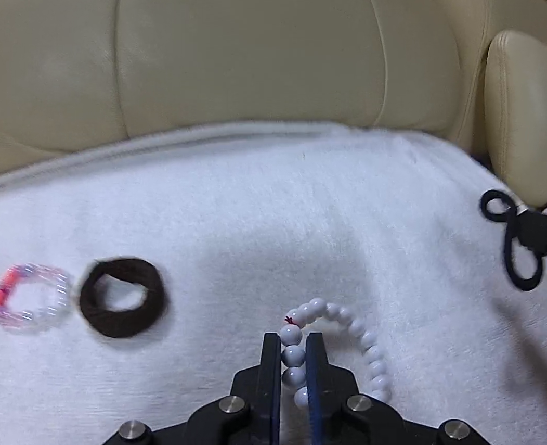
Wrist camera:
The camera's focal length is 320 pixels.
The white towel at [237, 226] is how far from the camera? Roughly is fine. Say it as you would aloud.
Nineteen centimetres

